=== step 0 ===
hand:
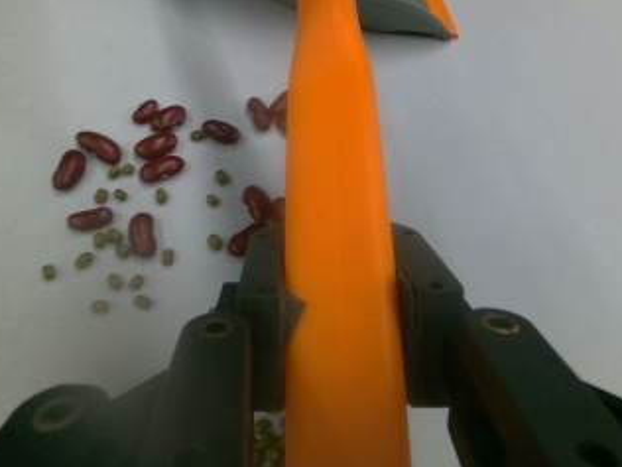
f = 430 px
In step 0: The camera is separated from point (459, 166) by 19 cm.
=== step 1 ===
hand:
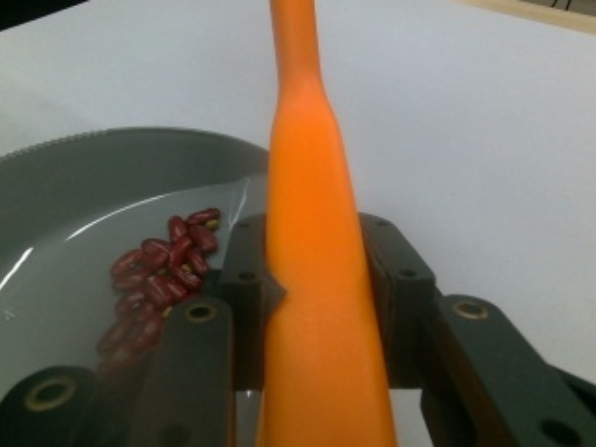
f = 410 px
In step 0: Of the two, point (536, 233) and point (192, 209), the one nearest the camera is point (192, 209).
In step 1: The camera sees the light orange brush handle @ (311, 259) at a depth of 9 cm.
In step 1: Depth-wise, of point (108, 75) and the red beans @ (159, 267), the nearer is the red beans @ (159, 267).
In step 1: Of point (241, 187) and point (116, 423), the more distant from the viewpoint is point (241, 187).
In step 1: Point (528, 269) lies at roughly 17 cm from the camera.
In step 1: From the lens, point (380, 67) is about 28 cm away.
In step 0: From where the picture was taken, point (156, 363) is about 13 cm away.
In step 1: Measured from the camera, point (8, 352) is 13 cm away.
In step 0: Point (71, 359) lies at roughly 12 cm from the camera.
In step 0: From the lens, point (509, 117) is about 21 cm away.
